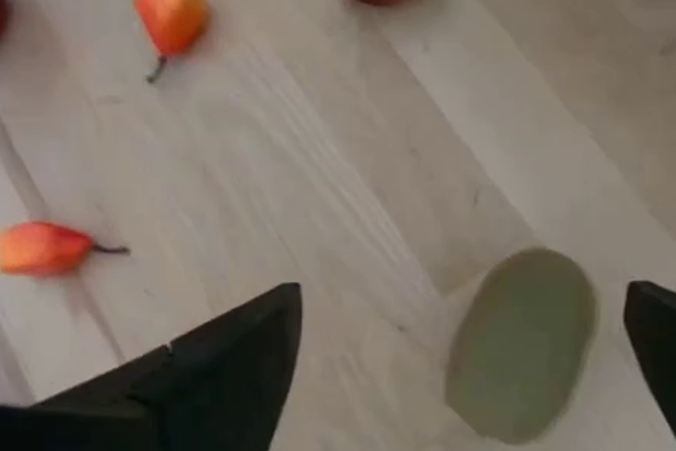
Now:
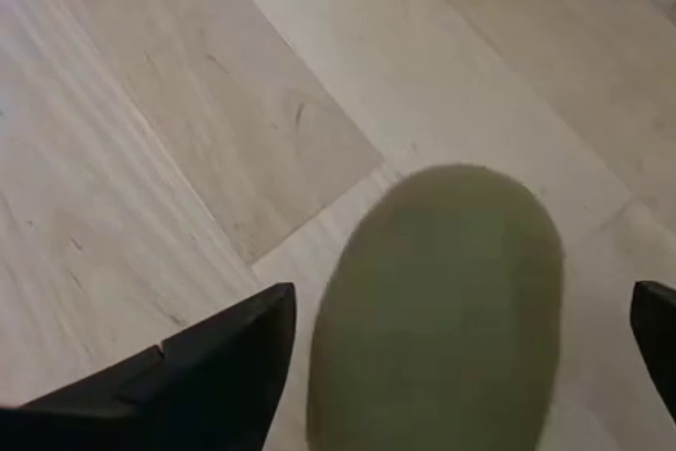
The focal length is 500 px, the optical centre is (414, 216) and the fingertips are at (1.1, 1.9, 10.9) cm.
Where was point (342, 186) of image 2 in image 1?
[504, 249]
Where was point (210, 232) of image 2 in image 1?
[419, 273]
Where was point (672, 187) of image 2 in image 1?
out of view
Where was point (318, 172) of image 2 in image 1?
[488, 238]
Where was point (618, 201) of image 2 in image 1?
out of view
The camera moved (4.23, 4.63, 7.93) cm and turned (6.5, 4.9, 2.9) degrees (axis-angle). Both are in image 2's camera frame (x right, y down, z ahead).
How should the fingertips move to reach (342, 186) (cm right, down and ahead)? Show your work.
Same point in image 1: (504, 249)
Lens distortion: small
Corrected for the turn = (504, 249) rotated by (-6.5, -4.9, -2.9) degrees = (464, 302)
Disparity in x = 464 - 342 = 122 px
Pixels from centre = 464 - 414 = 50 px
Depth = (focal length · move right - pixels from centre · move ahead) / disparity = (500 · 4.23 - 50 · 7.93) / 122 = (2115 - 396.5) / 122 = 1718.5 / 122 = 14.1 cm
Right of the camera = (x - centre x) · depth / focal length = (342 - 414) · 14.1 / 500 = -2.0 cm
Down from the camera = (y - centre y) · depth / focal length = (186 - 216) · 14.1 / 500 = -0.8 cm
From the fingertips = (right, down, depth) - fingertips = (-2.0, -0.8, 14.1) - (1.1, 1.9, 10.9) = (-3.1, -2.7, 3.2) cm
Is that point where the fingertips would close? no
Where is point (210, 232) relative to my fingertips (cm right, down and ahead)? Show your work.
Same point in image 1: (419, 273)
Lens distortion: small
Corrected for the turn = (419, 273) rotated by (-6.5, -4.9, -2.9) degrees = (380, 332)
Disparity in x = 380 - 210 = 170 px
Pixels from centre = 380 - 414 = -34 px
Depth = (focal length · move right - pixels from centre · move ahead) / disparity = (500 · 4.23 - (-34) · 7.93) / 170 = (2115 - (-269.62)) / 170 = 2384.62 / 170 = 14.0 cm
Right of the camera = (x - centre x) · depth / focal length = (210 - 414) · 14.0 / 500 = -5.7 cm
Down from the camera = (y - centre y) · depth / focal length = (232 - 216) · 14.0 / 500 = 0.4 cm
From the fingertips = (right, down, depth) - fingertips = (-5.7, 0.4, 14.0) - (1.1, 1.9, 10.9) = (-6.8, -1.5, 3.1) cm
Is that point where the fingertips would close? no
